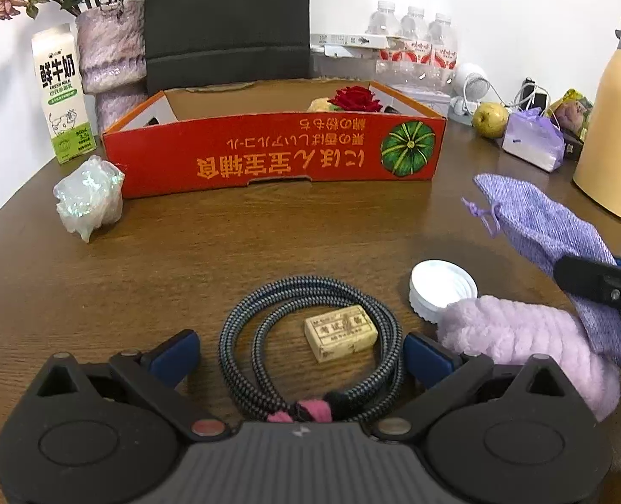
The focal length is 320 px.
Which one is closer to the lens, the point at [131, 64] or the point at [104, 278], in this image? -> the point at [104, 278]
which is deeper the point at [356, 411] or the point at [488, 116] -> Looks like the point at [488, 116].
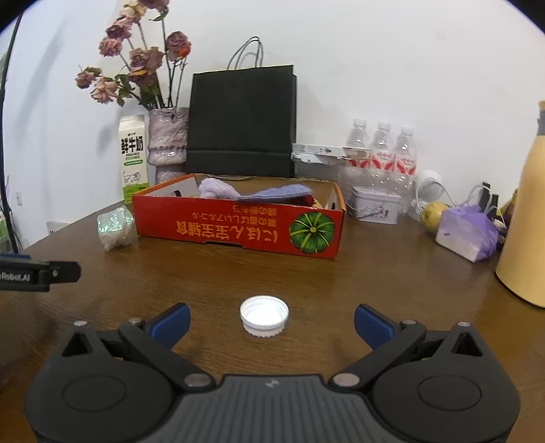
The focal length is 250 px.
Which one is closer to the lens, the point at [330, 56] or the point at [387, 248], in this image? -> the point at [387, 248]
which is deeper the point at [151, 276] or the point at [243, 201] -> Looks like the point at [243, 201].
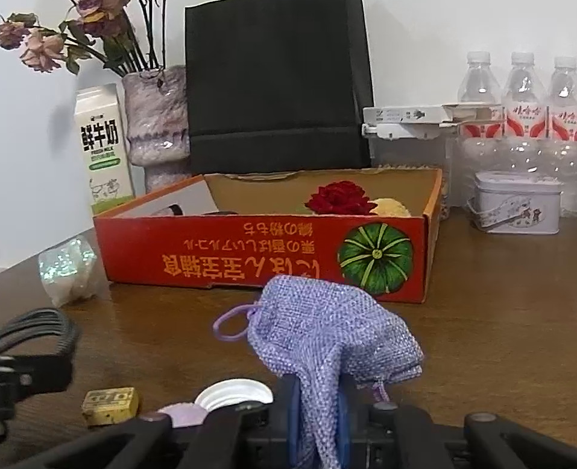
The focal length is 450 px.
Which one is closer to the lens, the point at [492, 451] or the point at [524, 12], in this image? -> the point at [492, 451]
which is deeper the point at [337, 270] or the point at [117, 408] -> Looks like the point at [337, 270].
